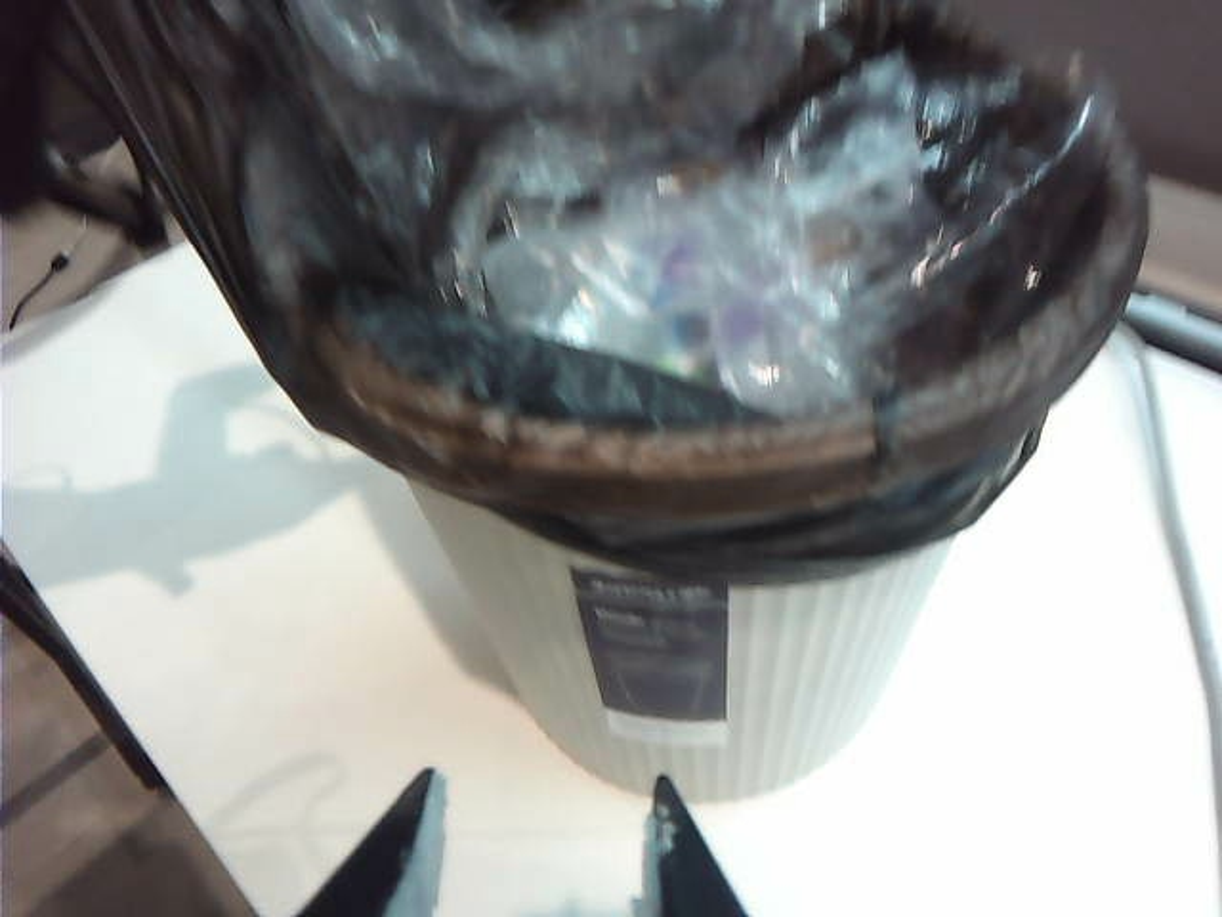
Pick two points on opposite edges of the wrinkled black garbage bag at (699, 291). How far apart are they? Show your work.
True size ≈ 21.3 cm
Edges: (224, 291), (1127, 291)
Size in the image = 1127 - 224 = 903 px
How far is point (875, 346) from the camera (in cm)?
22.1
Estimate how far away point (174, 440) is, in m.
0.554
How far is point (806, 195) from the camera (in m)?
0.231
